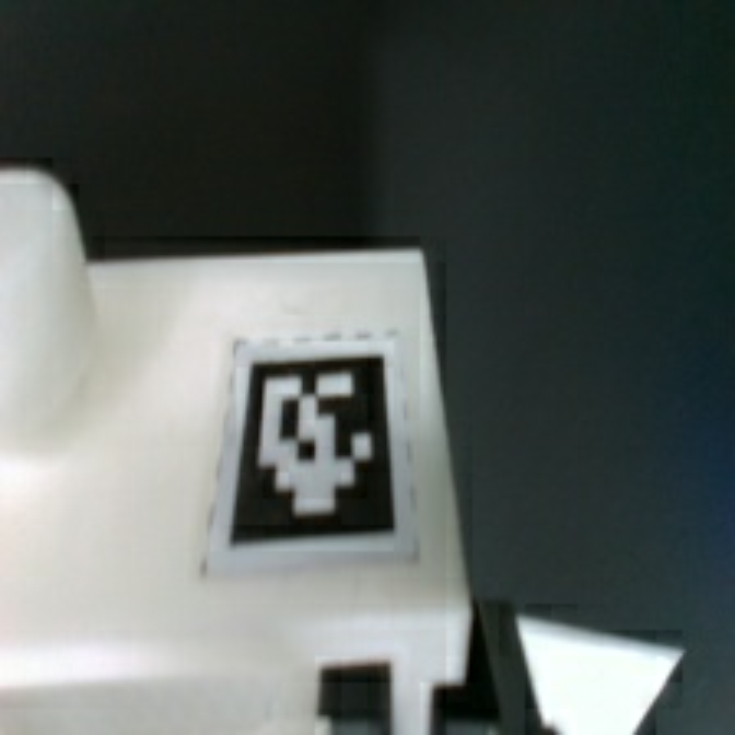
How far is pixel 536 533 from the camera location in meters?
0.17

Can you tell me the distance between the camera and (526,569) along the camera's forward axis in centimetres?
17.7

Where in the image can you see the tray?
[132,493]
